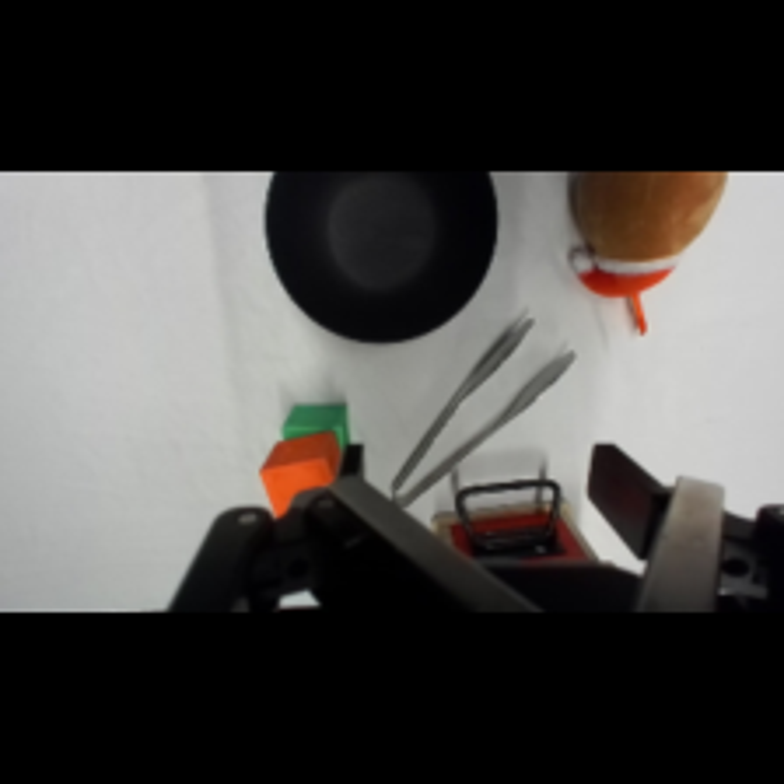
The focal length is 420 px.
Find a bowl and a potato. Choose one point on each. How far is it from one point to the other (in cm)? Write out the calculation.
Bowl: pixel (383, 250), depth ≈ 37.4 cm
Potato: pixel (645, 215), depth ≈ 30.1 cm
Difference across the image ≈ 18.8 cm
Depth difference = 37.4 - 30.1 = 7.3 cm
Straight-line distance = √(difference across the image² + depth difference²) = √(18.8² + 7.3²) = 20.2 cm
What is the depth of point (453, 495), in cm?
45.7
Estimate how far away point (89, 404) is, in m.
0.42
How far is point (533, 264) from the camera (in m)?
0.38
